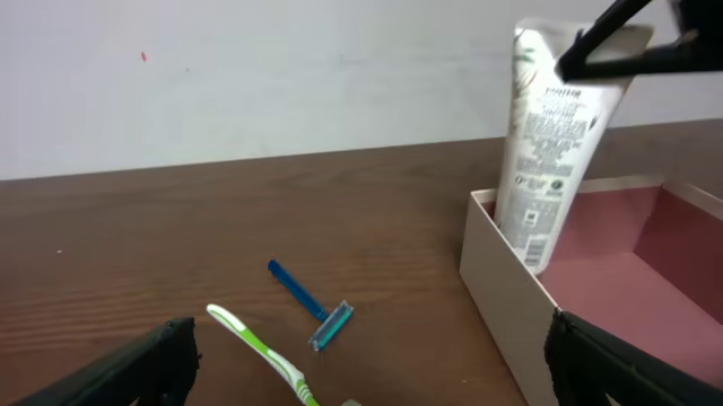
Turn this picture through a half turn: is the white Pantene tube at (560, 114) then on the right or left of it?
left

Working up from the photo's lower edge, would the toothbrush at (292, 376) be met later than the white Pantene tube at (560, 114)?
no

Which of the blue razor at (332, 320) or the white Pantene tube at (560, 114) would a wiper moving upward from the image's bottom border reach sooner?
the blue razor

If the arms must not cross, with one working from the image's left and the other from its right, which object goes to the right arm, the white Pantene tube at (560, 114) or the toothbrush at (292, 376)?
the white Pantene tube

